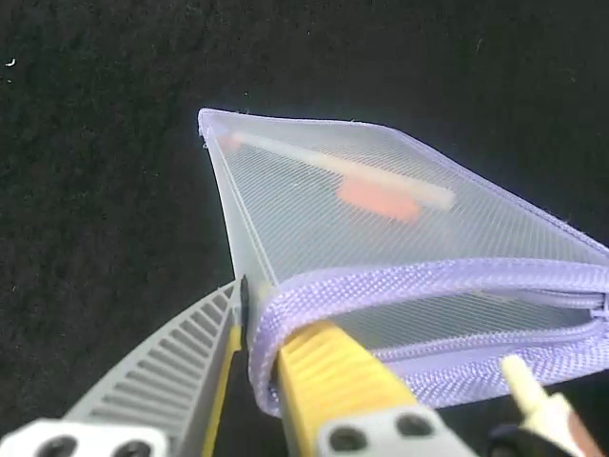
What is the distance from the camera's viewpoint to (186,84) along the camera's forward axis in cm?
28.8

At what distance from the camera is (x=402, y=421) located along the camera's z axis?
80 millimetres

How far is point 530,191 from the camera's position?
33.3 centimetres

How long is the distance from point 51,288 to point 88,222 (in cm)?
4.7

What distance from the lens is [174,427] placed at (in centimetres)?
8.0

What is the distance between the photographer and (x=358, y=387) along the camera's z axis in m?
0.091

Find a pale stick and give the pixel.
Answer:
[332, 164]

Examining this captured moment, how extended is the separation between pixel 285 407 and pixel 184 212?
0.208 metres

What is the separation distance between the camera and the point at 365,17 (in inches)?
12.11

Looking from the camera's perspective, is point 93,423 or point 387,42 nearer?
point 93,423

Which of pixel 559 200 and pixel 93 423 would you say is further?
pixel 559 200

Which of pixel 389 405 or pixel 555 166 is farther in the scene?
pixel 555 166

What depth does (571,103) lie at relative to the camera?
1.105ft

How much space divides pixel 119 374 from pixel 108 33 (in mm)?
256

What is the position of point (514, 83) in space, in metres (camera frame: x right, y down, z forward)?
(0.166, -0.105, 0.328)

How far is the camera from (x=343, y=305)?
0.115 metres

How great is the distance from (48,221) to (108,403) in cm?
22.7

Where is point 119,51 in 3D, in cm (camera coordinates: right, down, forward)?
(-11.2, -11.0, 28.1)
